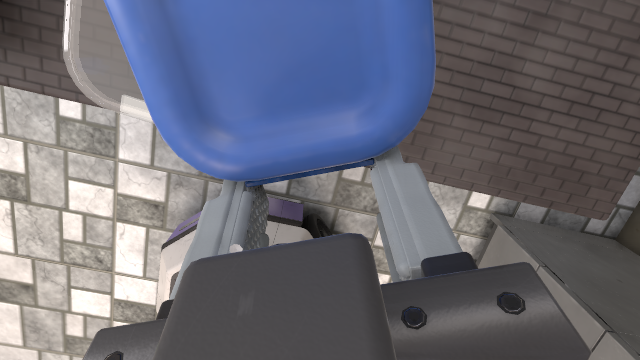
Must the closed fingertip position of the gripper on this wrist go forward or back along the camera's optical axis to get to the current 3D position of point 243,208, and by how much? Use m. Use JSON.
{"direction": "back", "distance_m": 0.036}

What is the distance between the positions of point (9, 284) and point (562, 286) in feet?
5.27

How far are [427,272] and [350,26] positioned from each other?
77 millimetres

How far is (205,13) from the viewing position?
0.11 m

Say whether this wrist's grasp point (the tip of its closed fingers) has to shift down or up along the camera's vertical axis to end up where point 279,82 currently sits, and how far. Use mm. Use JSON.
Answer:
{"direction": "up", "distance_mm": 28}

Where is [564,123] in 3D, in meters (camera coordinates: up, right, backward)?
(0.040, 0.172, -0.245)

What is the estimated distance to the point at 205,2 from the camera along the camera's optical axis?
0.11m

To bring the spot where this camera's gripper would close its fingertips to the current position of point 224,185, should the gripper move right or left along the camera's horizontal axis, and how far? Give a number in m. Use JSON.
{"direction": "left", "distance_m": 0.035}

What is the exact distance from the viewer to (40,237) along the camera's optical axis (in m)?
1.09

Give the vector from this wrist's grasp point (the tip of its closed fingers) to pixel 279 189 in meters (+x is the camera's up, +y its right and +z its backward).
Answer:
(-0.033, -0.119, -0.882)

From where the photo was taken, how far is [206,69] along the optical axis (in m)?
0.12

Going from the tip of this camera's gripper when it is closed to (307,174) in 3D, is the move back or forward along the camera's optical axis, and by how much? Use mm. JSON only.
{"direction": "back", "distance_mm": 27}

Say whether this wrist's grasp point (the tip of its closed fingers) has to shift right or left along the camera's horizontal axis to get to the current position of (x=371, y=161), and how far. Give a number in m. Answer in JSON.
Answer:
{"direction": "right", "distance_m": 0.022}

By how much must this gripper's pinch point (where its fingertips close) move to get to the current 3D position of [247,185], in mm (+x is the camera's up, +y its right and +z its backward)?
(-7, -25, 25)

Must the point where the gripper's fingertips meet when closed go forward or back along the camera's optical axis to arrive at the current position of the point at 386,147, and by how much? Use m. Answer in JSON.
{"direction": "back", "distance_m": 0.035}

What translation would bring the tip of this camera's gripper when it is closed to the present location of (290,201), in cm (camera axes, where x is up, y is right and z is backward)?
(-6.7, -8.4, -85.4)

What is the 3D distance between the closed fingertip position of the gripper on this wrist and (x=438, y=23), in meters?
0.14

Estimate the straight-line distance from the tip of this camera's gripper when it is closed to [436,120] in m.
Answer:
0.12

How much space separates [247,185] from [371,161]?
4.8 cm

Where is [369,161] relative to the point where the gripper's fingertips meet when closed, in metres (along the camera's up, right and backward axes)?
(0.002, 0.021, 0.029)
